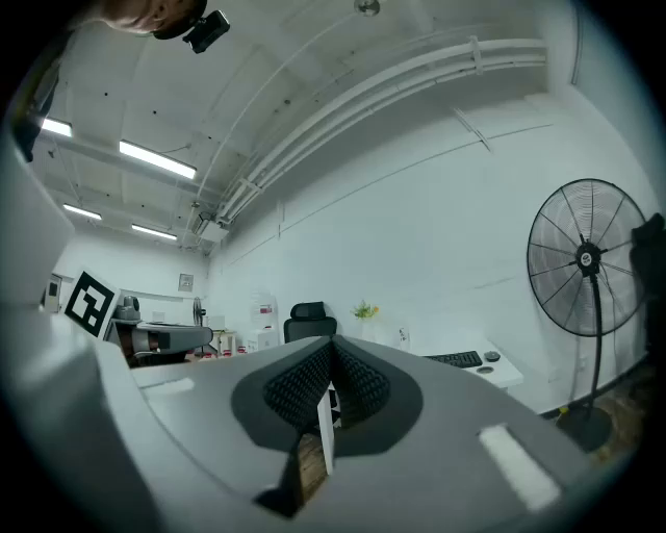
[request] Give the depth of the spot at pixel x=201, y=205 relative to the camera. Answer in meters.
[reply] Around 2.615 m.
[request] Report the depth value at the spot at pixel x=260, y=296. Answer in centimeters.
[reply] Around 170.2 cm.
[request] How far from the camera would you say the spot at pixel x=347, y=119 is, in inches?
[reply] Around 48.7 in.
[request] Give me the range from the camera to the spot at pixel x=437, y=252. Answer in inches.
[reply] Around 37.6 in.
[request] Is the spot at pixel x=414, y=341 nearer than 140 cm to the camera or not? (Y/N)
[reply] Y.
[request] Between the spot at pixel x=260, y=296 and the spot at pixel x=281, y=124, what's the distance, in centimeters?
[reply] Around 221.9 cm.
